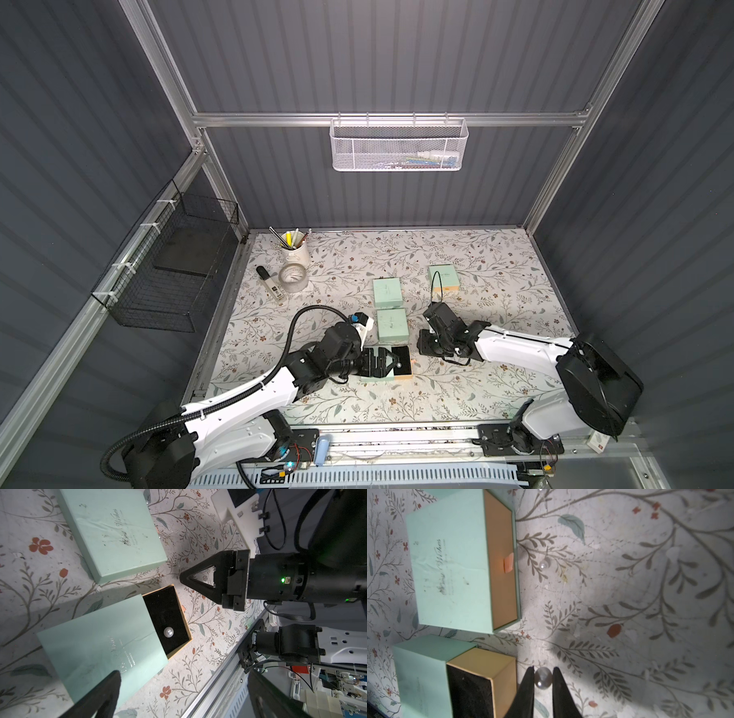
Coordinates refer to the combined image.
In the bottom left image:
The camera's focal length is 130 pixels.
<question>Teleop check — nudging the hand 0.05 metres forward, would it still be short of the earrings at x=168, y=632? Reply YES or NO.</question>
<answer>YES</answer>
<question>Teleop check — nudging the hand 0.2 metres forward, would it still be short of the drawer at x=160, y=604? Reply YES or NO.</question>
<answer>NO</answer>
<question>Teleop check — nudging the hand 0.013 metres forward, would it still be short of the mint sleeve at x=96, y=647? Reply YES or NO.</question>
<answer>YES</answer>
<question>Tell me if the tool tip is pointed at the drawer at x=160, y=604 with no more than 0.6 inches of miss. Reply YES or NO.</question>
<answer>NO</answer>
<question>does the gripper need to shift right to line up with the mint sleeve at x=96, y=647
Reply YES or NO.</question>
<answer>NO</answer>
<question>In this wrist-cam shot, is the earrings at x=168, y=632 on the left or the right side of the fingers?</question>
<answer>Left</answer>
